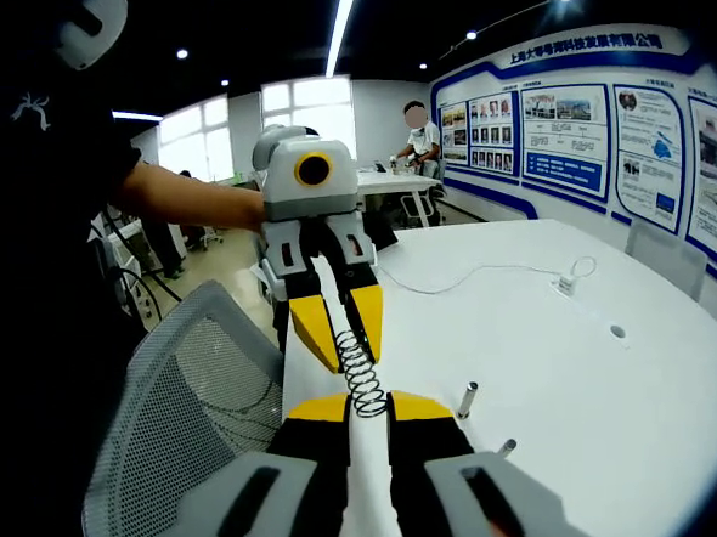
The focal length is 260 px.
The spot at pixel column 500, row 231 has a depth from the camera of 0.82m.
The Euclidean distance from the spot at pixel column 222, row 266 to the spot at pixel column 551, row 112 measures 4.03m.
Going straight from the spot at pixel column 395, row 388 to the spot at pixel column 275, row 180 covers 0.28m.
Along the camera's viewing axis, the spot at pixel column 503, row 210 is 2.89m out.
